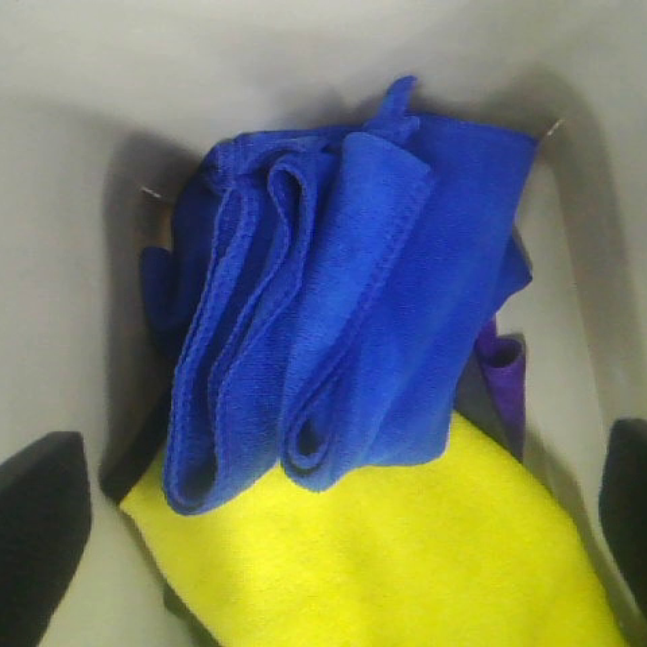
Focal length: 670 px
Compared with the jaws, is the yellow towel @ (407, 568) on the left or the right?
Right
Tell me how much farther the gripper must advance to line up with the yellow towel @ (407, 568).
137 millimeters
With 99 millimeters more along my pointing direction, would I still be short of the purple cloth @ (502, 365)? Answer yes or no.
Yes
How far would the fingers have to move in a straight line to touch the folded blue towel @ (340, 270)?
142 millimeters
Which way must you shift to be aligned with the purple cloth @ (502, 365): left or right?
Right
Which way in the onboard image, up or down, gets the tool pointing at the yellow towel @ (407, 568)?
Down
